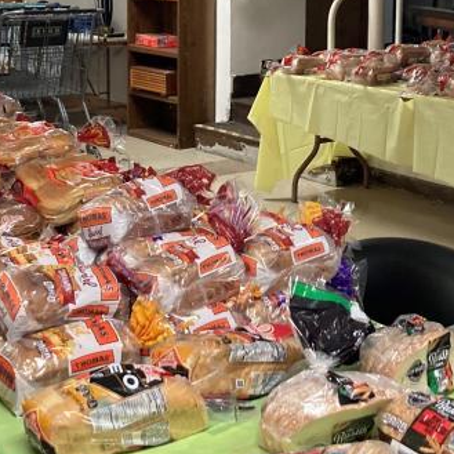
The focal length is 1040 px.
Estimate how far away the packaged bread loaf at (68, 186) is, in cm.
244.7
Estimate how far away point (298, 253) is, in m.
2.025
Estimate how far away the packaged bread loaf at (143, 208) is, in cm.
217.4
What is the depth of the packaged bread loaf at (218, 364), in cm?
165.4
